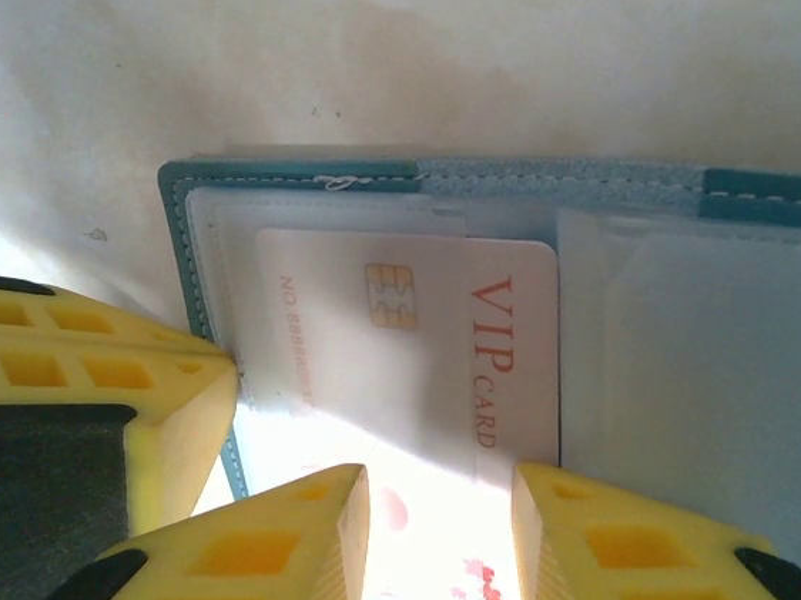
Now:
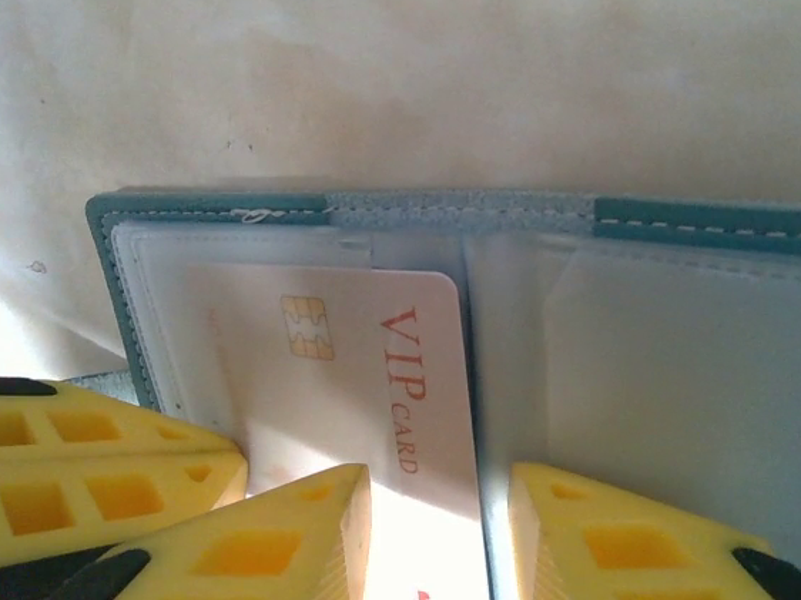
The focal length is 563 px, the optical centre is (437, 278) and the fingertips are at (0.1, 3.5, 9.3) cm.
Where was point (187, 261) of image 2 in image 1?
[265, 227]
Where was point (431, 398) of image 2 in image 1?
[517, 370]
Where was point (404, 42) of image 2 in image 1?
[512, 8]
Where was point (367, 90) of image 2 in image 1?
[468, 57]
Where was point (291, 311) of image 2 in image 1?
[375, 279]
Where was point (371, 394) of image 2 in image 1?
[453, 365]
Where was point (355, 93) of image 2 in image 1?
[456, 60]
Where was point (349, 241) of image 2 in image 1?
[443, 208]
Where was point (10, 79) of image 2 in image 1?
[84, 42]
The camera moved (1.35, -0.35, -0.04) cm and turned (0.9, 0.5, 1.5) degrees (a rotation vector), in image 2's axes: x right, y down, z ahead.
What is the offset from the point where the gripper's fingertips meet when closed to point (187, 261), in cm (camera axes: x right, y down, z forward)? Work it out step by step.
Same point in image 1: (265, 227)
Lens distortion: small
Corrected for the turn = (265, 227) rotated by (-0.9, -0.5, -1.5) degrees = (259, 240)
Shift in x = 259 - 187 = 72 px
Pixels from centre = 259 - 437 = -178 px
Depth = (focal length × move right - pixels from centre × move ahead) / shift = (563 × 1.35 - (-178) × (-0.04)) / 72 = (760.05 - 7.12) / 72 = 752.93 / 72 = 10.5 cm
Right of the camera = (x - centre x) × depth / focal length = (187 - 437) × 10.5 / 563 = -4.7 cm
Down from the camera = (y - centre y) × depth / focal length = (261 - 278) × 10.5 / 563 = -0.3 cm
Offset = (right, down, depth) - fingertips = (-4.7, -0.3, 10.5) - (0.1, 3.5, 9.3) = (-4.8, -3.8, 1.2) cm
If I closed now, would that point be between the fingertips? no
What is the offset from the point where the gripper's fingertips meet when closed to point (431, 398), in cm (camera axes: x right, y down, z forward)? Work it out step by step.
Same point in image 1: (517, 370)
Lens distortion: small
Corrected for the turn = (517, 370) rotated by (-0.9, -0.5, -1.5) degrees = (515, 377)
Shift in x = 515 - 431 = 84 px
Pixels from centre = 515 - 437 = 78 px
Depth = (focal length × move right - pixels from centre × move ahead) / shift = (563 × 1.35 - 78 × (-0.04)) / 84 = (760.05 - (-3.12)) / 84 = 763.17 / 84 = 9.1 cm
Right of the camera = (x - centre x) × depth / focal length = (431 - 437) × 9.1 / 563 = -0.1 cm
Down from the camera = (y - centre y) × depth / focal length = (398 - 278) × 9.1 / 563 = 1.9 cm
Offset = (right, down, depth) - fingertips = (-0.1, 1.9, 9.1) - (0.1, 3.5, 9.3) = (-0.2, -1.6, -0.2) cm
If I closed now, would that point be between the fingertips? maybe
